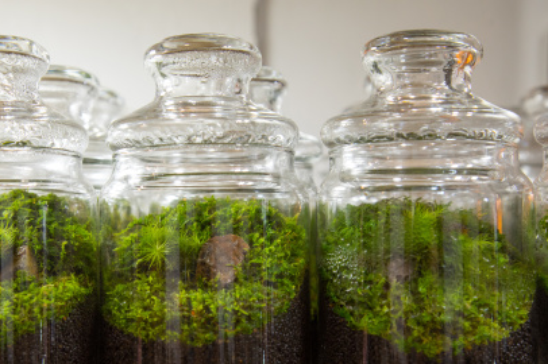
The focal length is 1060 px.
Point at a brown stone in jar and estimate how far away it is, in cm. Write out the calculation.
Pixel: (222, 258)
Edges: (201, 277), (240, 237)
Span in the image = sqrt((240 - 201)^2 + (277 - 237)^2) = 56 px
True span ≈ 2.5 cm
Distance = focal length * true span / span in the image = 1060 * 2.5 / 56 = 47.3 cm
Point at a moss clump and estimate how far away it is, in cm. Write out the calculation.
Pixel: (423, 275)
Edges: (323, 248), (531, 305)
Span in the image = sqrt((531 - 323)^2 + (305 - 248)^2) = 216 px
True span ≈ 9.6 cm
Distance = focal length * true span / span in the image = 1060 * 9.6 / 216 = 47.1 cm
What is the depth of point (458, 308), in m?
0.468
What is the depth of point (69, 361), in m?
0.483
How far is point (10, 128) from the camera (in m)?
0.482
